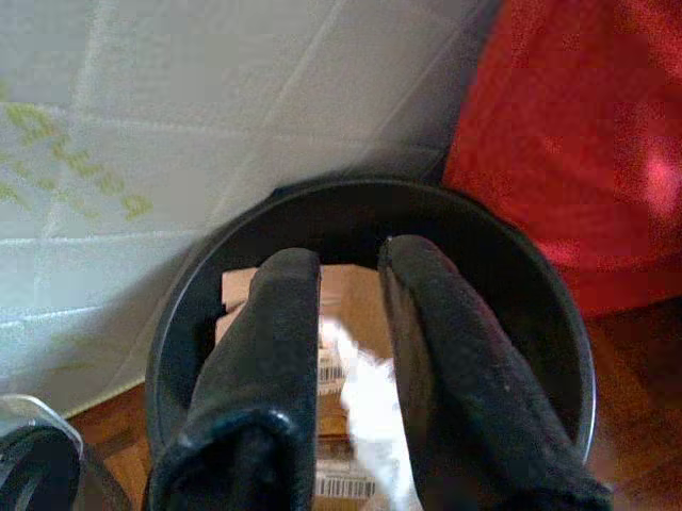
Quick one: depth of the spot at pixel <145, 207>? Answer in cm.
29
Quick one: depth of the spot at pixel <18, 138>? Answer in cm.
20
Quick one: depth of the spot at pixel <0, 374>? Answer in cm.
38
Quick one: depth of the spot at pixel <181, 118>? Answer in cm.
24
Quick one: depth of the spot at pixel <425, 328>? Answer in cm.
6
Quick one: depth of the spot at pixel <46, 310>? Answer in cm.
33
